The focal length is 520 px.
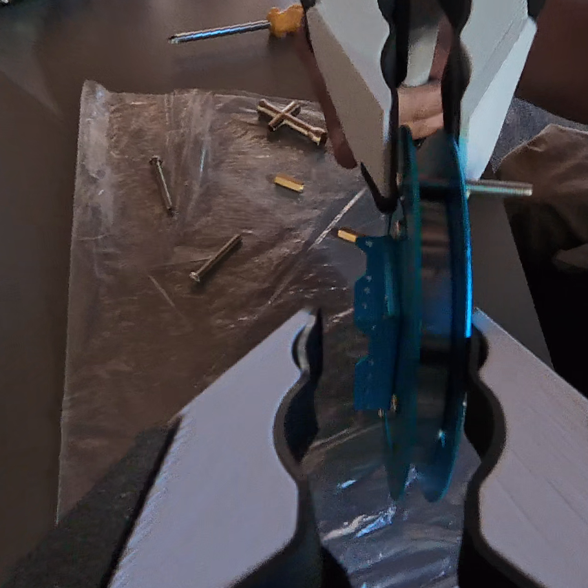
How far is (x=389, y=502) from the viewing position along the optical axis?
0.627ft

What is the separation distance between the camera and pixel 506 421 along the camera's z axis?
0.09m

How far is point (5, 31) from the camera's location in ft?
1.22

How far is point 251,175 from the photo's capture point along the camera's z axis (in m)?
0.31

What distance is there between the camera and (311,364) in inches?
4.27

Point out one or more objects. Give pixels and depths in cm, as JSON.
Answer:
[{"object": "blue disc assembly", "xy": [455, 265], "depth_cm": 12.1}, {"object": "cross-shaped socket wrench", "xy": [286, 112], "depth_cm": 33.9}, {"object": "small brass standoff", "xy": [288, 183], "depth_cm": 30.2}, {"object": "blue perforated bracket", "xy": [375, 325], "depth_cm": 13.8}, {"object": "yellow-handled screwdriver", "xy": [234, 27], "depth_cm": 39.4}, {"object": "threaded bolt", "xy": [499, 189], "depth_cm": 14.2}]

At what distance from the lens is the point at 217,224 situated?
28.3cm

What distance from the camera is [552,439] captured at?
0.08 metres

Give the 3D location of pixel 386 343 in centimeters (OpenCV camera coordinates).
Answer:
(2.5, 1.3, 13.1)

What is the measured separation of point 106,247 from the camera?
26.7 cm

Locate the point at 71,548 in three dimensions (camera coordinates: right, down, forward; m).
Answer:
(-0.029, 0.035, 0.074)
